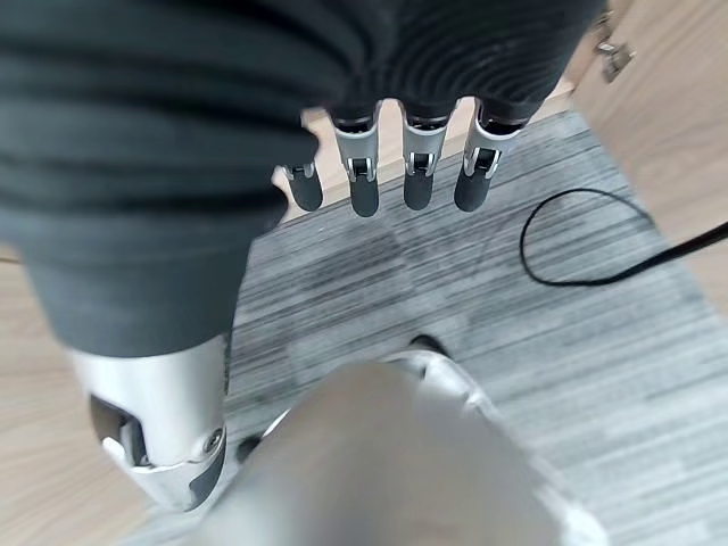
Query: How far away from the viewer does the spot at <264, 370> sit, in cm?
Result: 67.7
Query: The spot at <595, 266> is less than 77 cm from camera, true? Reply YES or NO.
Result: YES
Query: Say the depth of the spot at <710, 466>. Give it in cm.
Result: 55.4
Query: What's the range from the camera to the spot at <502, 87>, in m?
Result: 0.083
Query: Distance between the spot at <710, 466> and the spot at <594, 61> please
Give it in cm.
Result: 64.3
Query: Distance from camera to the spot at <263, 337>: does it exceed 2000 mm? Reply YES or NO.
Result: NO
